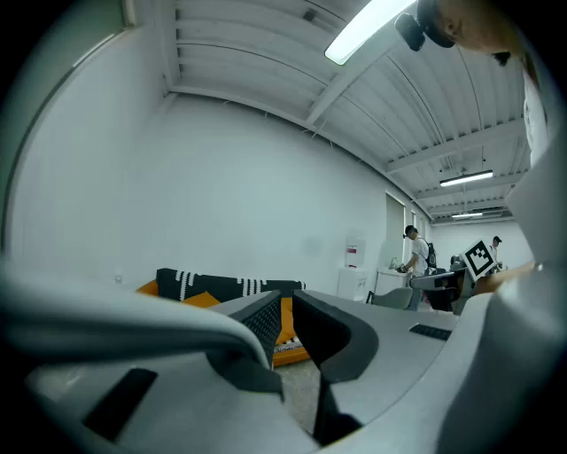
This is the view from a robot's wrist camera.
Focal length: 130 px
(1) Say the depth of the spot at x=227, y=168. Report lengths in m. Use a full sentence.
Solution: The z-distance from the camera to the spot at x=227, y=168 is 1.326 m.
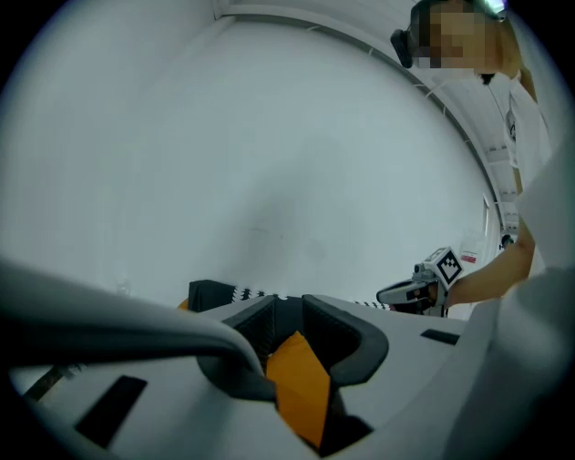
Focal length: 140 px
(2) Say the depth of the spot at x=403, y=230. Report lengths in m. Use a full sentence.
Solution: The z-distance from the camera to the spot at x=403, y=230 is 0.714 m.
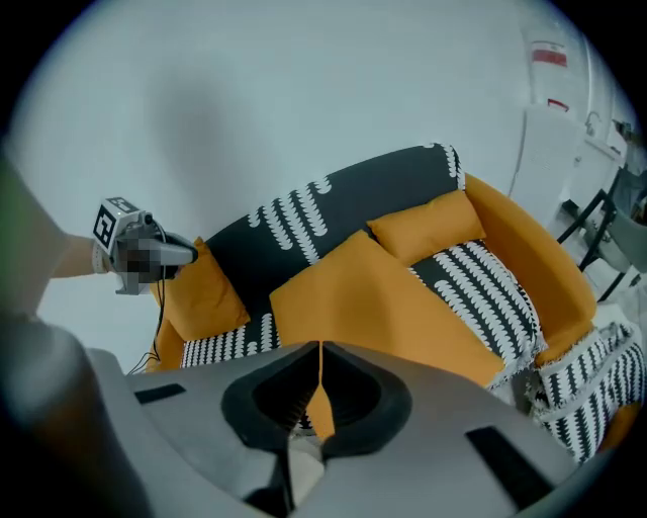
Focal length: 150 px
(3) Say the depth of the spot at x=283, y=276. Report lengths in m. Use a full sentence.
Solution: The z-distance from the camera to the spot at x=283, y=276 is 0.596 m.
